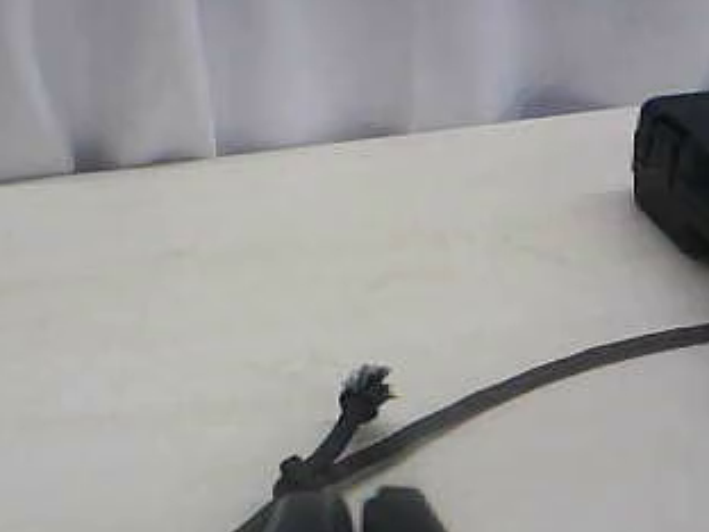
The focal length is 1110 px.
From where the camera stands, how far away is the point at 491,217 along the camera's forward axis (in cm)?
58.4

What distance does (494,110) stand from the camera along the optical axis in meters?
0.719

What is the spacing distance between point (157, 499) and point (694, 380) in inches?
8.55

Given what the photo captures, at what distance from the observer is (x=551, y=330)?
487 mm

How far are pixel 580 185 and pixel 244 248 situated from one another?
7.39 inches

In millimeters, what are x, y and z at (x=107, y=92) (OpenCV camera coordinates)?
(-140, -98, 639)

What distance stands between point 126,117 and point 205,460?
289 mm

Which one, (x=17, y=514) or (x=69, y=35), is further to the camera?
(x=69, y=35)

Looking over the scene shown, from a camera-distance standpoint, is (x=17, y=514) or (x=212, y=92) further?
(x=212, y=92)

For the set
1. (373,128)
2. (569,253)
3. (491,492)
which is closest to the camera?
(491,492)

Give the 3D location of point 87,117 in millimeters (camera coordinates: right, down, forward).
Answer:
(-153, -85, 645)

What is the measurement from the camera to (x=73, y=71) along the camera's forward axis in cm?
62.9

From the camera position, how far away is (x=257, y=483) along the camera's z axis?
0.406m

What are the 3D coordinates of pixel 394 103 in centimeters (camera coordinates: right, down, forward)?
(2.5, -10.1, 70.1)

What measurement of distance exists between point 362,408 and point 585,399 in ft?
0.294

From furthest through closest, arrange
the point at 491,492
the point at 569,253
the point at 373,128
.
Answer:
the point at 373,128, the point at 569,253, the point at 491,492

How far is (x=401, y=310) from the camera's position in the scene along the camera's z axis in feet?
1.664

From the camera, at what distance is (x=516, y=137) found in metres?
0.676

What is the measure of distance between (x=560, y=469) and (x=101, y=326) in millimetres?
221

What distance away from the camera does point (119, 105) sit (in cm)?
64.5

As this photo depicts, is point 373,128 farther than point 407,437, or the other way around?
point 373,128

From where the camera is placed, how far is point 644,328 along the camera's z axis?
1.595 feet

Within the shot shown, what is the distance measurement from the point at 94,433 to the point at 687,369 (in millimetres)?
240
